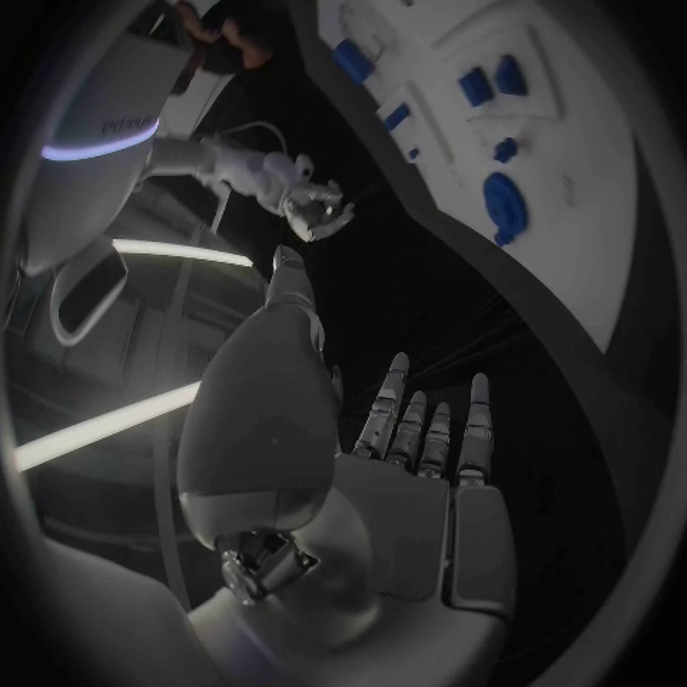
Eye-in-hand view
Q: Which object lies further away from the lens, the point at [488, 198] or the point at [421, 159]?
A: the point at [421, 159]
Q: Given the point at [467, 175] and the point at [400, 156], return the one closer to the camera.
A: the point at [467, 175]
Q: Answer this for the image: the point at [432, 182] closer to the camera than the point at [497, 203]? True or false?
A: false
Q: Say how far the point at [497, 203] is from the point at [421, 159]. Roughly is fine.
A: 7 inches
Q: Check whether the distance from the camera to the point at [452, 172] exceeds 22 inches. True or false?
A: false
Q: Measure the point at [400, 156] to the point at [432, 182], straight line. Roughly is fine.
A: 5 inches
